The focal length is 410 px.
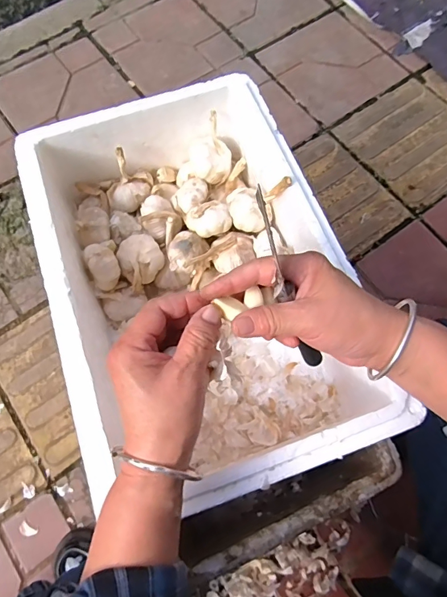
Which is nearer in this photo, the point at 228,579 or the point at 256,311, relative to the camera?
the point at 256,311

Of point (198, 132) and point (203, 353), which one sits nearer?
point (203, 353)

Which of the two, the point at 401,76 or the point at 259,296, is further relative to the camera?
the point at 401,76

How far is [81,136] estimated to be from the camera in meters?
0.484

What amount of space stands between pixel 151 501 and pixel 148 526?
0.014 meters

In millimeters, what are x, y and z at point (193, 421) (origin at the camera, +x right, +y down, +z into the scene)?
(-20, 79, 263)

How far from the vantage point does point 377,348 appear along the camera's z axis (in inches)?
11.29

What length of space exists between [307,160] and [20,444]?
0.846 metres

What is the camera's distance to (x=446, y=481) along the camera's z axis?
390 millimetres

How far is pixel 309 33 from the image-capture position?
113.0 centimetres

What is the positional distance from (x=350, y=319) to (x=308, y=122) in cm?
87.7

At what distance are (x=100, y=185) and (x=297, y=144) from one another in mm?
596

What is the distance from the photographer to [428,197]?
94.1 centimetres

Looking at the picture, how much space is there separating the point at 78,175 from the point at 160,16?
831mm

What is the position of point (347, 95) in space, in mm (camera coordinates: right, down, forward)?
(313, -510, 1033)

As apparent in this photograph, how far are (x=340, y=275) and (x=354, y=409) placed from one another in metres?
0.257

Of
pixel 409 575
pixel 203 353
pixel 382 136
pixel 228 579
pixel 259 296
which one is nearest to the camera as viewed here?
pixel 203 353

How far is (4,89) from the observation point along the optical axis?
102.5 centimetres

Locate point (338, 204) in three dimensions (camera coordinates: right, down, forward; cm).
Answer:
(25.7, -20.8, 91.5)

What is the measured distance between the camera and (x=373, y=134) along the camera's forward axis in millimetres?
1004

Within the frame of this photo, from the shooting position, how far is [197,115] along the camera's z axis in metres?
0.509

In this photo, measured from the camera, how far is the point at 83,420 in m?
0.360

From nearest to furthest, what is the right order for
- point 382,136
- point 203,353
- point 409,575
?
1. point 203,353
2. point 409,575
3. point 382,136
